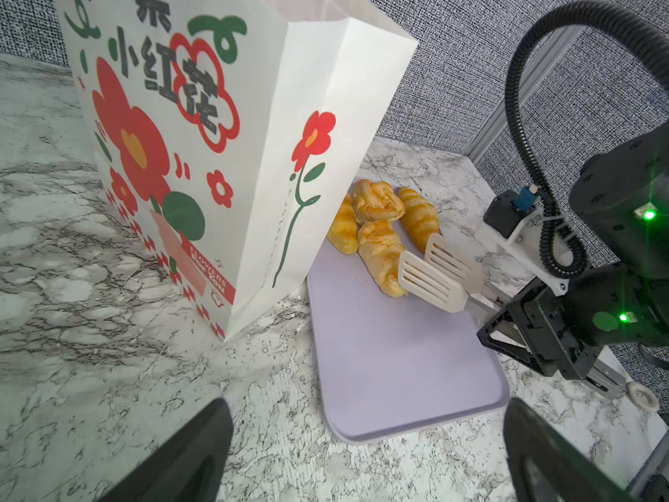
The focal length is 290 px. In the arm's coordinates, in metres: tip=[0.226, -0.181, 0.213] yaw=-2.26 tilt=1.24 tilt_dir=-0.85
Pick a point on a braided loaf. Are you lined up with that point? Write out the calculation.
Braided loaf: at (379, 251)
Going straight down, the gripper lands at: (251, 488)
Error right in the picture ~ 0.100 m
Error up in the picture ~ 0.237 m
Picture right, in the arm's axes = (cos(yaw), sin(yaw)) = (cos(-2.26), sin(-2.26)) = (-0.636, -0.772)
Picture up, in the arm's axes = (-sin(yaw), cos(yaw)) = (0.772, -0.636)
Move = error right * picture right + error up * picture up = 0.100 * (-0.636, -0.772) + 0.237 * (0.772, -0.636) = (0.119, -0.228) m
New position = tip + move = (0.226, -0.181) + (0.119, -0.228) = (0.345, -0.409) m
Length of the move = sqrt(0.119**2 + (-0.228)**2) = 0.257 m
Lined up (within 0.02 m)? 0.257 >= 0.02, so no
